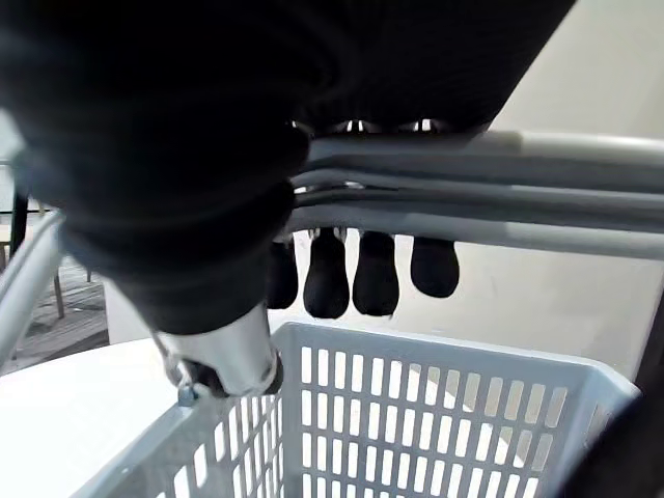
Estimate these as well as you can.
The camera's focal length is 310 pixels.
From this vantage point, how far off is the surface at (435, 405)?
24.6 cm.

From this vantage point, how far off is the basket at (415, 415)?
24.9 cm.

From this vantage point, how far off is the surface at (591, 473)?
17.5 cm.

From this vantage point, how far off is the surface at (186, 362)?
8.9 cm.

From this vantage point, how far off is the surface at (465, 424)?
30.1 cm.

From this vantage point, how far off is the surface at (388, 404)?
25.7 cm.

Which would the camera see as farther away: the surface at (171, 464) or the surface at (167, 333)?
The surface at (171, 464).

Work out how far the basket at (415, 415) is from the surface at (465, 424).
8.9 cm.

